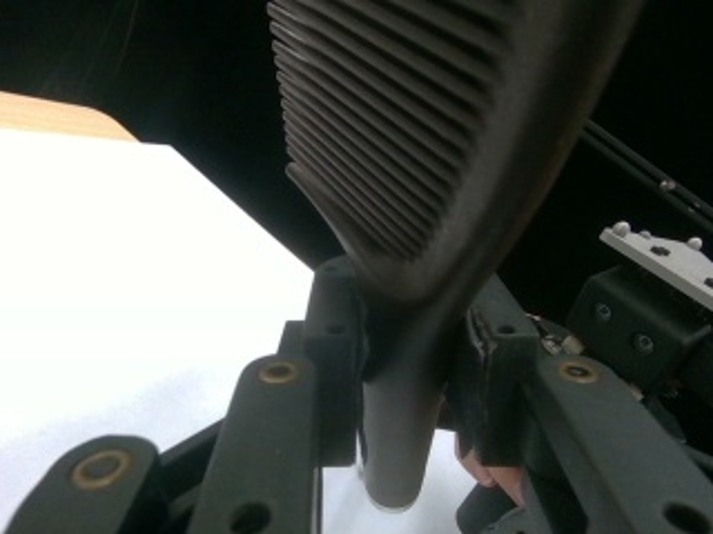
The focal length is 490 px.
Operator: distance from camera to the spot at pixel column 43, row 325 in inches?
Robot: 9.8
Operator: Estimate depth: the spot at pixel column 70, row 239. Answer in inches.
Robot: 12.4
Operator: What distance is there between the spot at pixel column 676, row 506 and the spot at pixel column 128, row 170 in inches?
Robot: 18.5
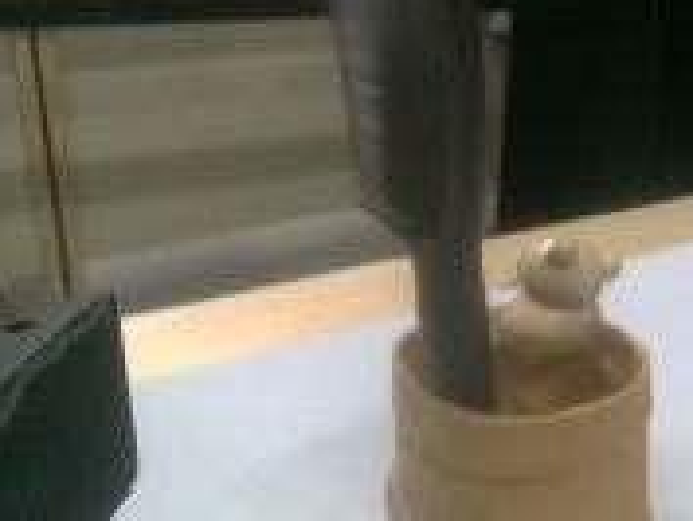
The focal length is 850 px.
Operator: distance from camera to the spot at pixel column 667, row 92 in inches?
Robot: 58.0
Operator: Estimate depth: the spot at pixel column 620, row 303. Answer in inches.
Robot: 17.5
Operator: What distance is there between the spot at pixel column 628, row 475 and the spot at pixel column 221, row 346 in inches?
Robot: 10.0
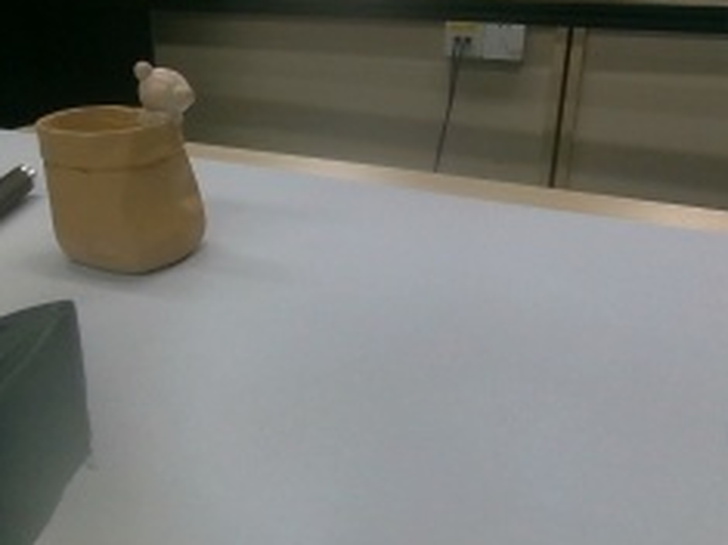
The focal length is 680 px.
Operator: distance from camera to the spot at pixel column 534, row 410 in inches?
Robot: 10.3
Operator: Estimate depth: the spot at pixel column 450, row 116. Answer in inches.
Robot: 61.4
Operator: What distance is there between the spot at pixel column 534, row 410 and the spot at pixel column 450, row 116 in inches?
Robot: 53.9
